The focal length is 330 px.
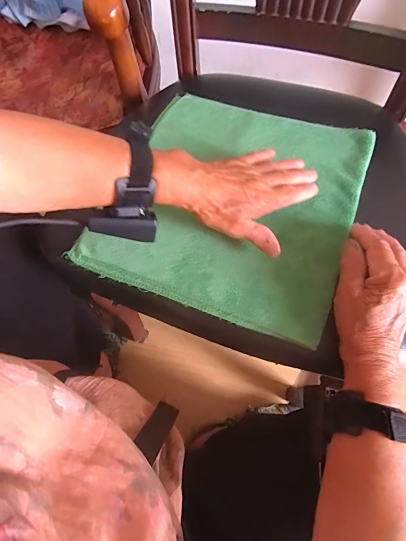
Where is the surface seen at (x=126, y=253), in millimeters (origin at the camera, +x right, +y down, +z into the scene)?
(-93, -20, 401)

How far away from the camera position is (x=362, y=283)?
1.011ft

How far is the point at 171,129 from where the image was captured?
49.7cm

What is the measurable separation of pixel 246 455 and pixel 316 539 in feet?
0.95

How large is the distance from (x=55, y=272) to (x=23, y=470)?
38.1 centimetres

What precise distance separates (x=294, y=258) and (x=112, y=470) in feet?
0.90

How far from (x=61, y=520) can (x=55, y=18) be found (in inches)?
37.43

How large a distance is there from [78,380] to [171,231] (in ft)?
0.74

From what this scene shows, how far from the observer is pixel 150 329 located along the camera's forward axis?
87.1 centimetres

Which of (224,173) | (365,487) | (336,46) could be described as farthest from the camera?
(336,46)

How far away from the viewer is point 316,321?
0.34 metres

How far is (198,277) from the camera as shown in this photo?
0.37 metres

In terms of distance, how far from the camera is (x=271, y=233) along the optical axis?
35.1 centimetres

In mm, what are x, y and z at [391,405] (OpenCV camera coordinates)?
(154, 111, 269)

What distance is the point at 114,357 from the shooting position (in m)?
0.81

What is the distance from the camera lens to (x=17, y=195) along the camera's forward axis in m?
0.27

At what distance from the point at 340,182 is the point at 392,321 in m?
0.21

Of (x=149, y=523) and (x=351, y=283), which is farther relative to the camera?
(x=351, y=283)

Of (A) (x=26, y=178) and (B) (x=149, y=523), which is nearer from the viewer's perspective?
(B) (x=149, y=523)

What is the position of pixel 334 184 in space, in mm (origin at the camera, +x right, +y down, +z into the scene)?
(169, -110, 425)

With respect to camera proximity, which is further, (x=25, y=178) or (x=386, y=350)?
(x=386, y=350)

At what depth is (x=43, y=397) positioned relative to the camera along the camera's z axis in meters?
0.28

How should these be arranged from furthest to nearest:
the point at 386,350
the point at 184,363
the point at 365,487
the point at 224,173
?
the point at 184,363 > the point at 224,173 > the point at 386,350 > the point at 365,487
